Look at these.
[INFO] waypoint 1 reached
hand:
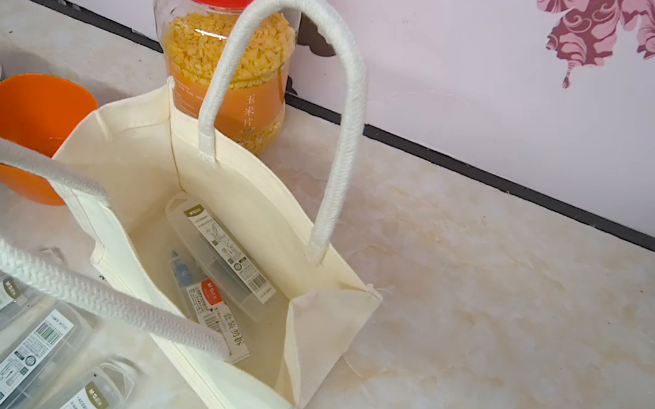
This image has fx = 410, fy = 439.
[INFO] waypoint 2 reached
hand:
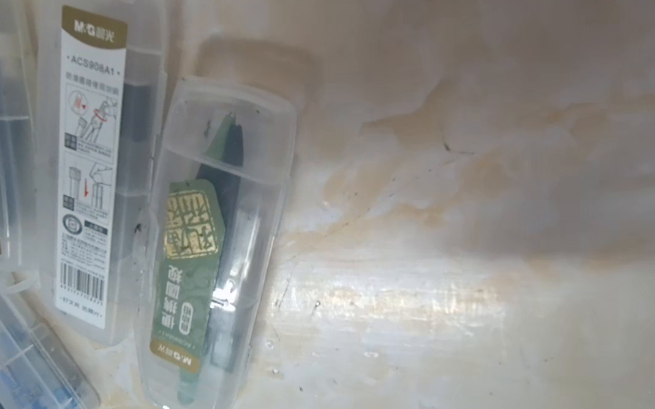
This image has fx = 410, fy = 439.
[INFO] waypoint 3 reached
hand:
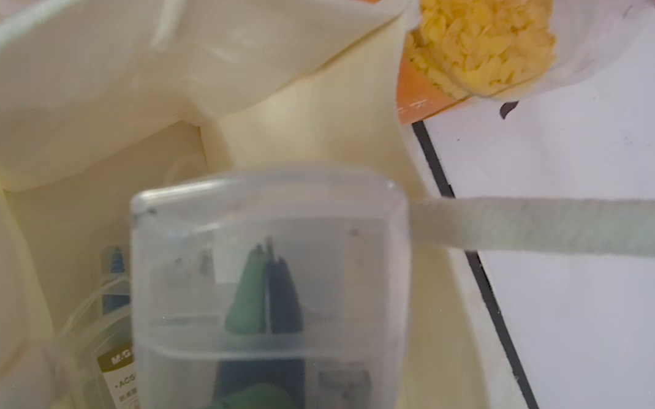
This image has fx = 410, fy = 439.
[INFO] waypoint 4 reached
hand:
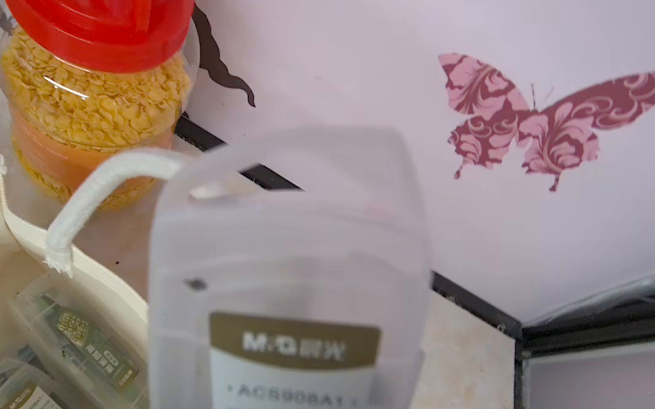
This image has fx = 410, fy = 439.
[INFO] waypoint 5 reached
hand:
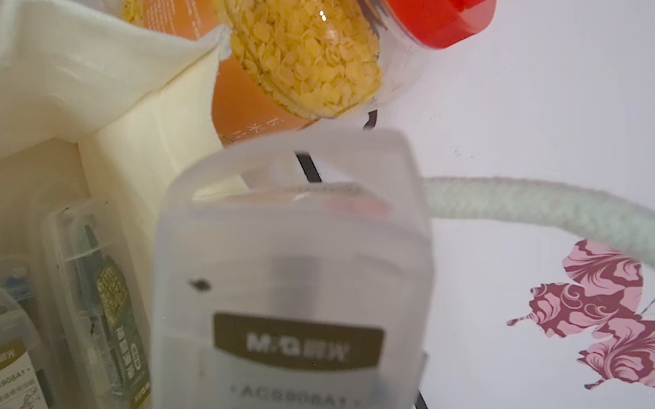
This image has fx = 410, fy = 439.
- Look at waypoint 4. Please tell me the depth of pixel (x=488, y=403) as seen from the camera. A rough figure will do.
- Around 20 in
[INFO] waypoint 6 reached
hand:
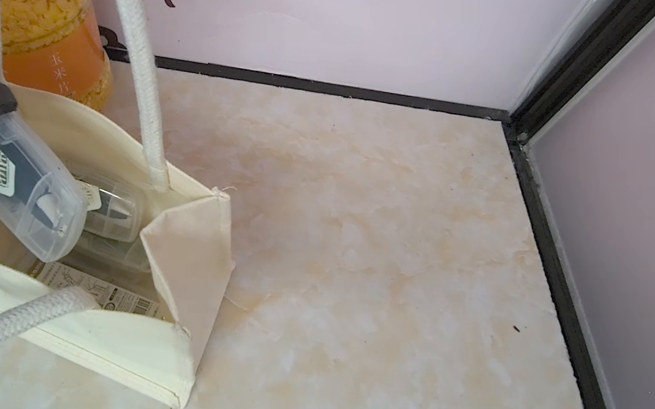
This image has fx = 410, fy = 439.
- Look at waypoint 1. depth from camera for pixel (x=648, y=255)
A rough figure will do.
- Around 21 in
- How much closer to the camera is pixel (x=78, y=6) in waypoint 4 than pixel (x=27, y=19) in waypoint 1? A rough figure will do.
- 12 in
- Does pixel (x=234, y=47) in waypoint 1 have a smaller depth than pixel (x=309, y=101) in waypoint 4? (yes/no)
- Yes
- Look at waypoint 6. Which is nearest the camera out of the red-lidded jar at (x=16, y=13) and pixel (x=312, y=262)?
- The red-lidded jar at (x=16, y=13)
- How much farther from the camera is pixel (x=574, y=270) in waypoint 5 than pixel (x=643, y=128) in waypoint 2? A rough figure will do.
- 11 in
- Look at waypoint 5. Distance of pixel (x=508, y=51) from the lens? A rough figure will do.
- Around 13 in
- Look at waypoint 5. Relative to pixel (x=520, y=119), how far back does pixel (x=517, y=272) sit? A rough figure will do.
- Around 3 in
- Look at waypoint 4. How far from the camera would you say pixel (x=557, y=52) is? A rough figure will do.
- Around 14 in
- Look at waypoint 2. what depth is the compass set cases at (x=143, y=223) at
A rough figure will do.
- Around 5 in
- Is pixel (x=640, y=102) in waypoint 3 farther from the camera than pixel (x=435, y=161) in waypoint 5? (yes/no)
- No
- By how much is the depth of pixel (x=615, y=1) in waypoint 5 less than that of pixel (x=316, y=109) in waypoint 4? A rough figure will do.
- 6 in
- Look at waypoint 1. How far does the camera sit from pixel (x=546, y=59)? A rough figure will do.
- Around 19 in
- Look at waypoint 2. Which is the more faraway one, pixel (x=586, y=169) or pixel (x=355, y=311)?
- Pixel (x=355, y=311)
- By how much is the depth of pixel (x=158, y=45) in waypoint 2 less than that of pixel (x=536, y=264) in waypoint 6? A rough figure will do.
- 14 in
